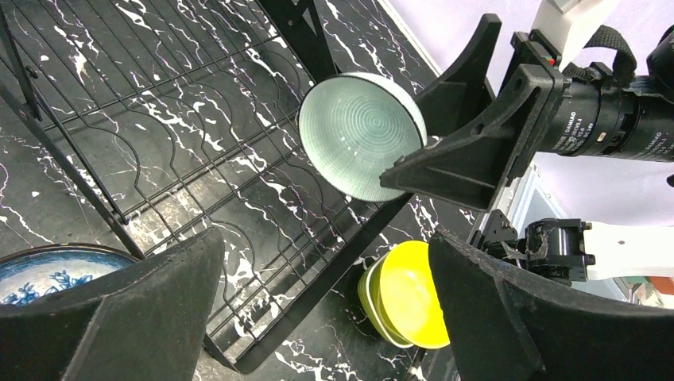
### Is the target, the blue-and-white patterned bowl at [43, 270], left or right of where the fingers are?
left

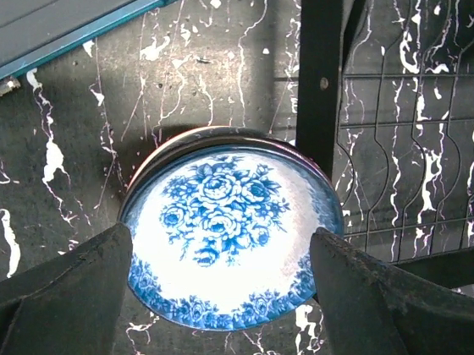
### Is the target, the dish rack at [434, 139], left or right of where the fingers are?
right

